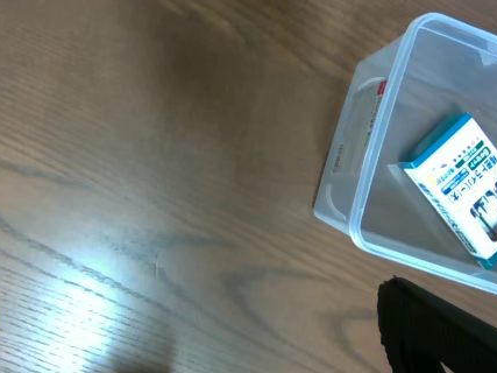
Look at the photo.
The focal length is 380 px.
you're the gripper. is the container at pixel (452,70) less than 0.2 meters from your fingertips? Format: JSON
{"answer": false}
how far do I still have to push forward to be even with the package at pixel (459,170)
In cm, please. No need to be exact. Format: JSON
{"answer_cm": 24}
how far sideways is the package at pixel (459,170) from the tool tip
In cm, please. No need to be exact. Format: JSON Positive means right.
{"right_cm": 24}
